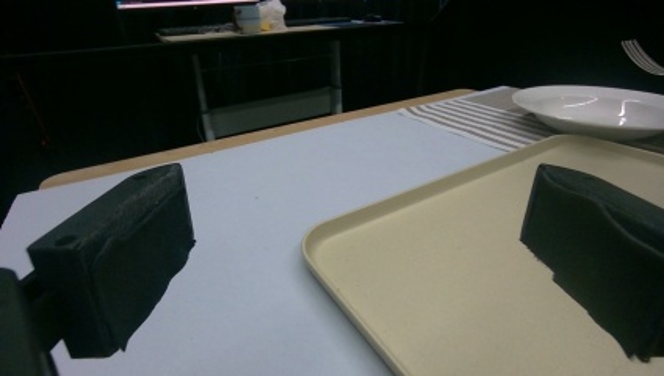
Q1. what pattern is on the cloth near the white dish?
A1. It has grey-brown and white stripes.

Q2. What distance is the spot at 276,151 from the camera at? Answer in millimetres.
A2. approximately 439 millimetres

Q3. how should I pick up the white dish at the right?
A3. Grip it gently by the rim and keep it level, since it may be breakable.

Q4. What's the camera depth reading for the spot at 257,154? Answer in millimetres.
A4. approximately 431 millimetres

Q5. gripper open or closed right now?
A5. It's open, with the two dark fingers well apart.

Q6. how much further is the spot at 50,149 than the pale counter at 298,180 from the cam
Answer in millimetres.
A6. approximately 1058 millimetres

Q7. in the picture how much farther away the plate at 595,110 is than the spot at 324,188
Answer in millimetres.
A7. approximately 152 millimetres

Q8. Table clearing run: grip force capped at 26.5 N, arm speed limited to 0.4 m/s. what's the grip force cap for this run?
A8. The grip force is capped at 26.5 N.

